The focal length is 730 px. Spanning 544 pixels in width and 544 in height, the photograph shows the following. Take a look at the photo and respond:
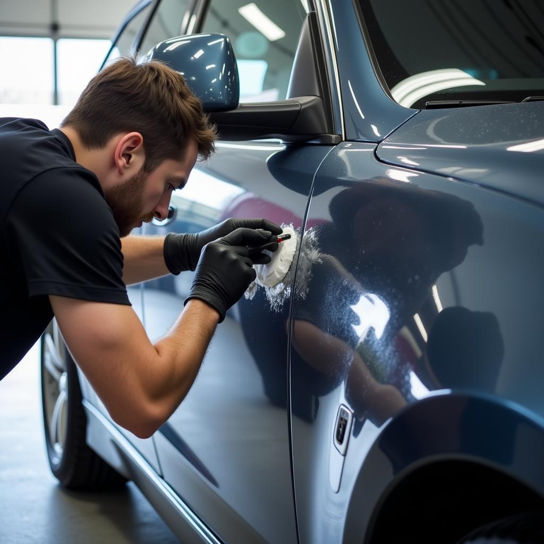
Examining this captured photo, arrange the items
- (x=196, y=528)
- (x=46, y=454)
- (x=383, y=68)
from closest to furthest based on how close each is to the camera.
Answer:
(x=383, y=68) < (x=196, y=528) < (x=46, y=454)

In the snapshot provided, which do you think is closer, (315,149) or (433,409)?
(433,409)

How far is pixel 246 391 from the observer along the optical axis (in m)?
1.24

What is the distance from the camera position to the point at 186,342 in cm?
122

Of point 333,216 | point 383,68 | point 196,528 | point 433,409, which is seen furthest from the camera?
point 196,528

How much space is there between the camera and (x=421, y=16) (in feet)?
4.40

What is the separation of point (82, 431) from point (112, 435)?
1.38ft

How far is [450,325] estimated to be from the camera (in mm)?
800

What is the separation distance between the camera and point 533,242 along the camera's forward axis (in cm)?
76

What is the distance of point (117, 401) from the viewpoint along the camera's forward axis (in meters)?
1.15

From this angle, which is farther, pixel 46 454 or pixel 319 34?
pixel 46 454

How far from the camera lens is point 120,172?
1364mm

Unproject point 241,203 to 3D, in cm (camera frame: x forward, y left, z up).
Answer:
(137, 6, 13)

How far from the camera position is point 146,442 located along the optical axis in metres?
1.81

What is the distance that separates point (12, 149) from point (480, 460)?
2.78ft

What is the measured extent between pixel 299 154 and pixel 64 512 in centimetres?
168

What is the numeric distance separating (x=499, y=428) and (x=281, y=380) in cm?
46

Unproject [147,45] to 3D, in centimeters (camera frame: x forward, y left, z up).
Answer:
(222, 38, 69)

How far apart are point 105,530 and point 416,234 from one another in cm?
178

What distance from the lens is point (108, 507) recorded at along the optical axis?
2.48 meters

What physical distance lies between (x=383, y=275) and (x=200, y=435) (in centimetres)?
68

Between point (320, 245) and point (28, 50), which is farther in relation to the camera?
point (28, 50)

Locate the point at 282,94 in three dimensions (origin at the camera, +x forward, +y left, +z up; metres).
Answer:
(1.54, -0.02, 0.37)
